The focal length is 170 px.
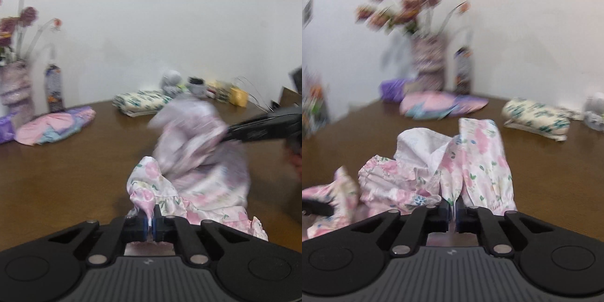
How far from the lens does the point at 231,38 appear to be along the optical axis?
2.782ft

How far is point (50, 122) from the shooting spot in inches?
16.10

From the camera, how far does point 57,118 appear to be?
432 millimetres

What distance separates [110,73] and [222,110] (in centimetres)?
50.7

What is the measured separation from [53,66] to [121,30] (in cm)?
32.5

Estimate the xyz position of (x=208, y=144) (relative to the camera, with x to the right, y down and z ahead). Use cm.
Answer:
(7.5, -1.0, 21.9)

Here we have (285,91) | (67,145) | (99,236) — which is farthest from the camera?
(285,91)

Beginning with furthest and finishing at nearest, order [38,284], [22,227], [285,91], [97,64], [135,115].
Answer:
[285,91] → [97,64] → [135,115] → [22,227] → [38,284]

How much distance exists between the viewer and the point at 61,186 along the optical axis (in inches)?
10.20

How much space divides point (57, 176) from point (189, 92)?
0.752 meters

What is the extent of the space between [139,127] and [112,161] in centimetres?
17.1

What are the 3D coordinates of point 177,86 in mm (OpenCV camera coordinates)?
(134, -326, 822)

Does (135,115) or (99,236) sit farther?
(135,115)

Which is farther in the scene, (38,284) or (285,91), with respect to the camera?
(285,91)

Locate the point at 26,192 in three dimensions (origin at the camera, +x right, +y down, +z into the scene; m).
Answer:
(-0.217, 0.067, 0.236)

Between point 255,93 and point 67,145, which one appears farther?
point 255,93

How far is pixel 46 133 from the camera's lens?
386 millimetres

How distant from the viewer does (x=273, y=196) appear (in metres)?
0.253

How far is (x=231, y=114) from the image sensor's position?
2.136ft

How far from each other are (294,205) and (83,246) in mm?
351

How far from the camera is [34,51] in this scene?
0.483m

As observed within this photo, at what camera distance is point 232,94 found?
79.2 centimetres

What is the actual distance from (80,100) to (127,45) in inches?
12.69
